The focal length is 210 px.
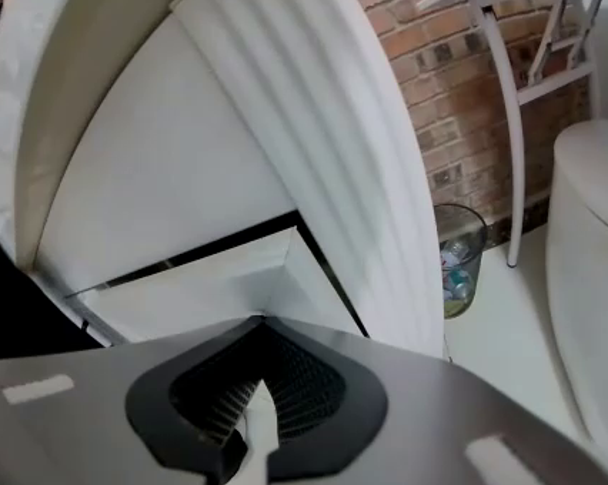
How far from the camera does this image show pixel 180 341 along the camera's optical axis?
0.249ft

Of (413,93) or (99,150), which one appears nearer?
(99,150)

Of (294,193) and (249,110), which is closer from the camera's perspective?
(249,110)

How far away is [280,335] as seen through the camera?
0.313 ft

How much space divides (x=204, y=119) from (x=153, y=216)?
0.202ft

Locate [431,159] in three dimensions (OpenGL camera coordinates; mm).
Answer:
(361, 221, -538)

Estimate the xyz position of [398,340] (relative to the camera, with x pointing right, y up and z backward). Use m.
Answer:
(0.075, -0.077, -0.161)

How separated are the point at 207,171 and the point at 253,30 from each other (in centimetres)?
5.5

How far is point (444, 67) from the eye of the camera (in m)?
0.387

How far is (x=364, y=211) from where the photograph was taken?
88mm

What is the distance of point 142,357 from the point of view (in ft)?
0.196

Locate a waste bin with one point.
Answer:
(460, 256)

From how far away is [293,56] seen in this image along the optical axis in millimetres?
52

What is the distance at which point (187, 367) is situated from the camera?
0.200 ft

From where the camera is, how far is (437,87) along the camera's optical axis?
421 mm

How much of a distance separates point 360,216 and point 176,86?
0.088 meters

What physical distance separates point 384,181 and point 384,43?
54.1cm

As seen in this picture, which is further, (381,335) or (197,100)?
(381,335)
